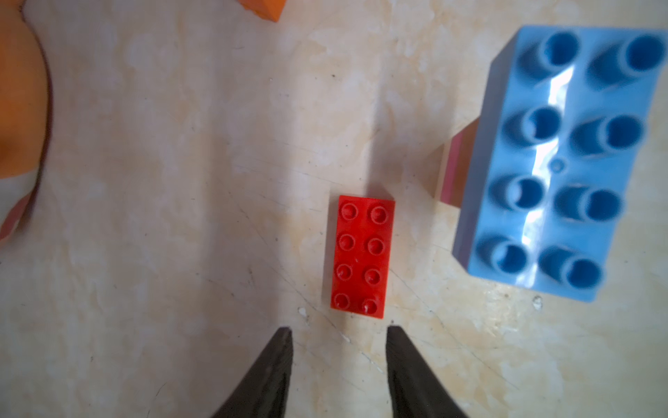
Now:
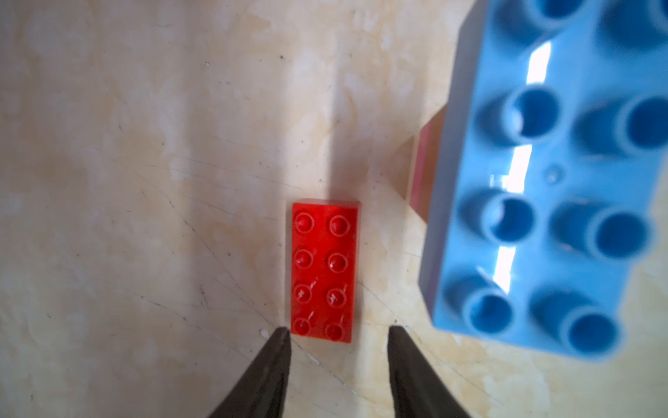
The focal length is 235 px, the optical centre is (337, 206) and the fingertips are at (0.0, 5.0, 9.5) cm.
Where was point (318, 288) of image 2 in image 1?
[358, 268]
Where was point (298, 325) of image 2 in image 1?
[338, 299]
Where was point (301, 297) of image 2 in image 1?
[342, 275]
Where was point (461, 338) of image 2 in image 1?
[481, 324]
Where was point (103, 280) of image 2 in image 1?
[165, 257]
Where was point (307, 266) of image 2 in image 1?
[350, 248]
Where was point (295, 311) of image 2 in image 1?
[335, 288]
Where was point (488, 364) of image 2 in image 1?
[505, 350]
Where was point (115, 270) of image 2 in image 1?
[176, 249]
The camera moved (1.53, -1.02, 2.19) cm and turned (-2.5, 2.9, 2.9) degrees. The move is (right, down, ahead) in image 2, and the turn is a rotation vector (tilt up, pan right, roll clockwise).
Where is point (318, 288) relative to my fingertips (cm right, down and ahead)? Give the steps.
Match in image 1: (358, 268)
Lens distortion: small
Without the rotation = (358, 268) rotated by (2.5, -2.9, -2.9) degrees = (349, 256)
Disparity in y = 256 − 288 = -32 px
Pixels from centre = 256 − 206 = 50 px
Depth = (focal length × move down − pixels from centre × move ahead) ÷ disparity = (235 × (-1.02) − 50 × 2.19) ÷ (-32) = (-239.7 − 109.5) ÷ (-32) = -349.2 ÷ (-32) = 10.9 cm
Right of the camera ≈ -0.9 cm
Down from the camera ≈ 3.6 cm
From the fingertips = (right, down, depth) − fingertips = (-0.9, 3.6, 10.9) − (0.0, 5.0, 9.5) = (-0.9, -1.4, 1.4) cm
Between the fingers? no
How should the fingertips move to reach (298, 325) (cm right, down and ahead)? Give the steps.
Match in image 1: (338, 299)
Lens distortion: small
Without the rotation = (338, 299) rotated by (2.5, -2.9, -2.9) degrees = (331, 288)
Disparity in y = 288 − 325 = -37 px
Pixels from centre = 288 − 206 = 82 px
Depth = (focal length × move down − pixels from centre × move ahead) ÷ disparity = (235 × (-1.02) − 82 × 2.19) ÷ (-37) = (-239.7 − 179.58) ÷ (-37) = -419.28 ÷ (-37) = 11.3 cm
Right of the camera ≈ -1.9 cm
Down from the camera ≈ 5.4 cm
From the fingertips = (right, down, depth) − fingertips = (-1.9, 5.4, 11.3) − (0.0, 5.0, 9.5) = (-1.9, 0.4, 1.8) cm
Between the fingers? no
